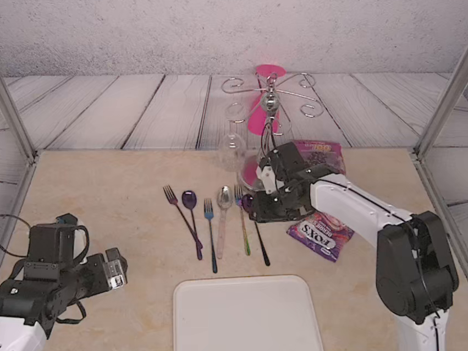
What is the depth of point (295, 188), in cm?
74.7
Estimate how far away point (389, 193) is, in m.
1.128
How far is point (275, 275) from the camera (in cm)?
97.5
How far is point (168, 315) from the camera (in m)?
0.908
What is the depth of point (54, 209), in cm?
111.5
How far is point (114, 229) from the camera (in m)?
1.064
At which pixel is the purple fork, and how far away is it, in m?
(169, 192), 1.129 m
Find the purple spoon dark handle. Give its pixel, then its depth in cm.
(189, 198), 110.9 cm
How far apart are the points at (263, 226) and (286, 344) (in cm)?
30.0
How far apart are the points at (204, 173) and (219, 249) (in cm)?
26.0
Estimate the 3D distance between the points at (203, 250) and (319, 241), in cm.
28.5
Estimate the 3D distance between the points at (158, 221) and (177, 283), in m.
0.187
